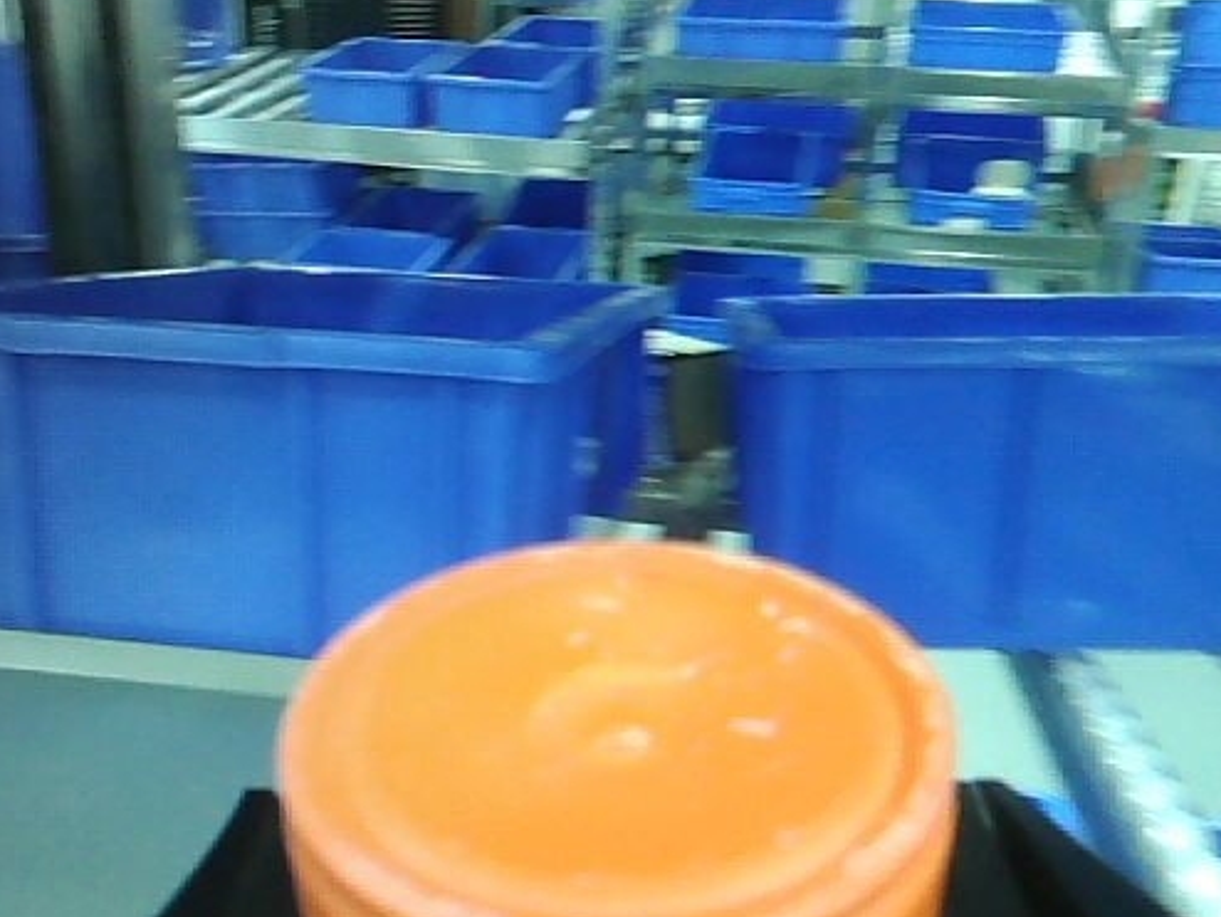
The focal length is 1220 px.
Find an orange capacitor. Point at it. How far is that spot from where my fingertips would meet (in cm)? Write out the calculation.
Where the fingertips would meet: at (607, 836), depth: about 12.0 cm
Orange capacitor: at (616, 722), depth: about 8.4 cm
Ahead = object depth - fingertip depth = 8.4 - 12.0 = -3.6 cm
Right of the fingertips: about 0.1 cm
Down from the fingertips: about -1.7 cm
Straight-line distance = sqrt(ahead^2 + right^2 + down^2) = sqrt((-3.6)^2 + 0.1^2 + (-1.7)^2) = 4.0 cm
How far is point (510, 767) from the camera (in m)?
0.080
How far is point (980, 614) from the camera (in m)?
0.672
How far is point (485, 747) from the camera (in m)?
0.082
